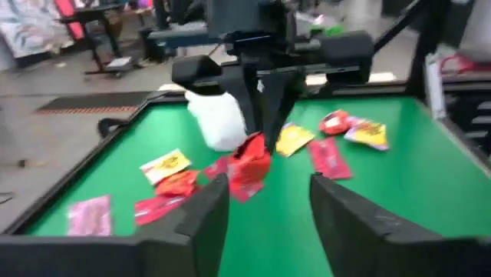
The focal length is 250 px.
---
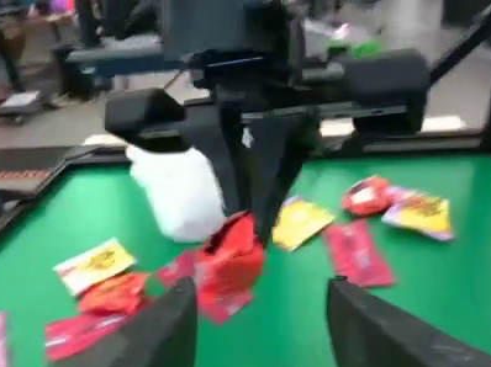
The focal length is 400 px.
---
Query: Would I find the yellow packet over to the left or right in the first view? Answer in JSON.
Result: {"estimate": "left"}
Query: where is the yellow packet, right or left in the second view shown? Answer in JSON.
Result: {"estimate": "left"}
